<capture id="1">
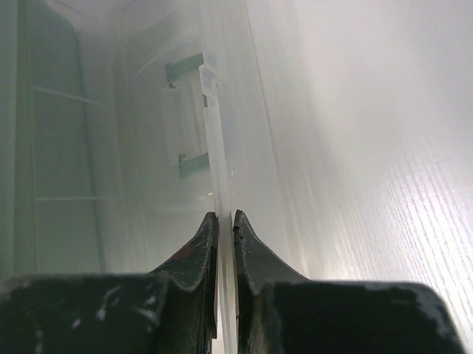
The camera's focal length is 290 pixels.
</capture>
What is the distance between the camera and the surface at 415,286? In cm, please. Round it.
approx. 3 centimeters
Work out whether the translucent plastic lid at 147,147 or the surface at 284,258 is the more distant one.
the translucent plastic lid at 147,147
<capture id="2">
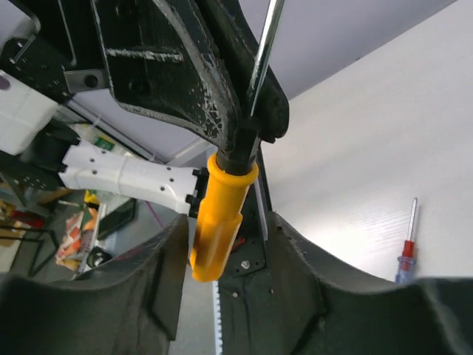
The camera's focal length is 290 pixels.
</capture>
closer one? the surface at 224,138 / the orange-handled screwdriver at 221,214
the surface at 224,138
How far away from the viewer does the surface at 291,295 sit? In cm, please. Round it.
approx. 9 centimeters
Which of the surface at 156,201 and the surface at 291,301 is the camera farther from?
the surface at 156,201
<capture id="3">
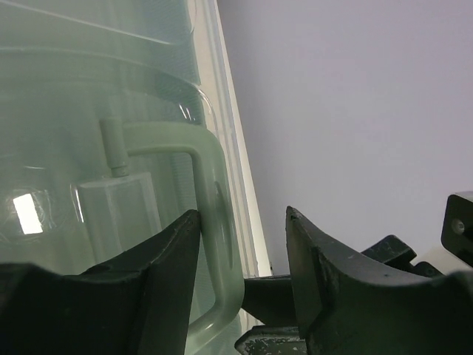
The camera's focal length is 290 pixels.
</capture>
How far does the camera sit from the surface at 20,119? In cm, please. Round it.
approx. 17 centimeters
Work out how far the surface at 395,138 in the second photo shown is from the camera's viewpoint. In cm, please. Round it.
approx. 45 centimeters
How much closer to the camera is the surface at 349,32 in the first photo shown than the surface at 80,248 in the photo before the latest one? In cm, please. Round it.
183 centimeters
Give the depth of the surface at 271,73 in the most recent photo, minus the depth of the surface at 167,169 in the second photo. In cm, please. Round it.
15 centimeters
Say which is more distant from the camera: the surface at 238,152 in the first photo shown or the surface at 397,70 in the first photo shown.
the surface at 238,152 in the first photo shown
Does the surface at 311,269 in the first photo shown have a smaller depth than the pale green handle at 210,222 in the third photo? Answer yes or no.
no
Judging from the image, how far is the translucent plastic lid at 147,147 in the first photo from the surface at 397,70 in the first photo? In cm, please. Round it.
approx. 26 centimeters
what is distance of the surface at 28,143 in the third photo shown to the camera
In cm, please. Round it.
approx. 18 centimeters
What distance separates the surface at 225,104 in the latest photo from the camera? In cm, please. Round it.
approx. 57 centimeters
